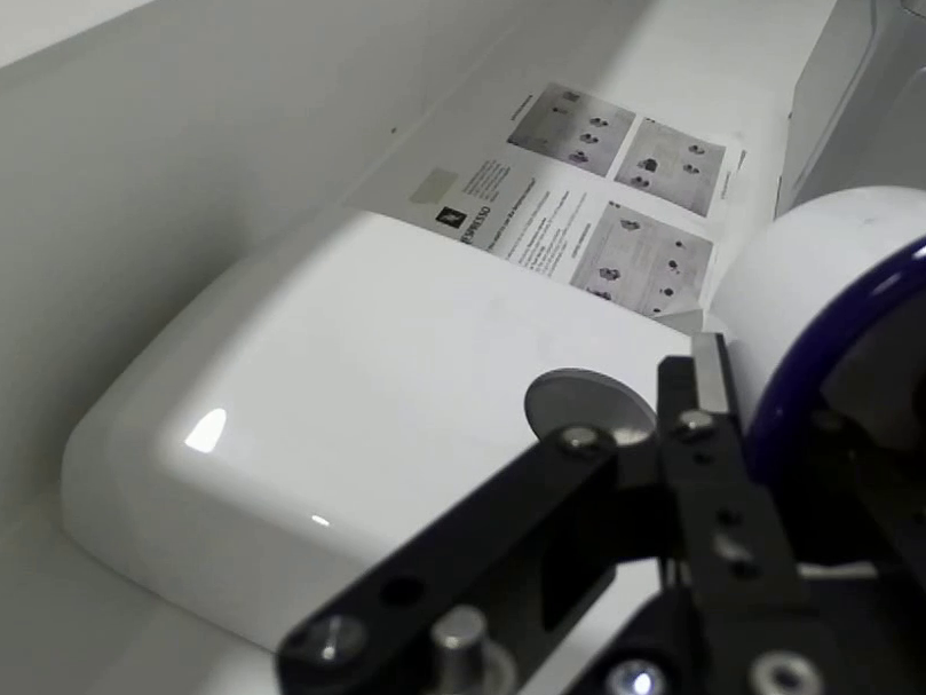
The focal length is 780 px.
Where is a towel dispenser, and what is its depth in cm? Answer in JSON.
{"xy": [330, 427], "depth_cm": 40.6}
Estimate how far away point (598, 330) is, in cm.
50.5
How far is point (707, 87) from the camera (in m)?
1.118
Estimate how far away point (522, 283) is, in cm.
52.2
